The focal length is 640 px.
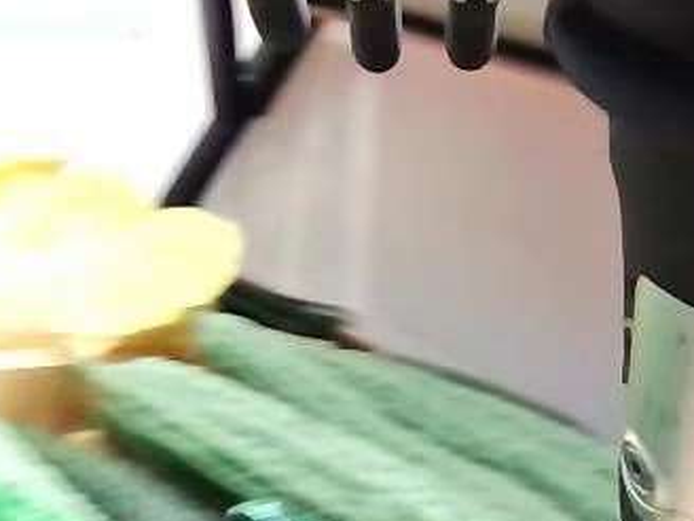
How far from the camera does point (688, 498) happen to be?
0.114m

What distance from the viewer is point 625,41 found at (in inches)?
2.55

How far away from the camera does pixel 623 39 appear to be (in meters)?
0.065

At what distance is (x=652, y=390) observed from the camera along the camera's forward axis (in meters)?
0.106

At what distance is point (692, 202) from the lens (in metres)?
0.074

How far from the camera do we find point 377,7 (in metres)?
0.184
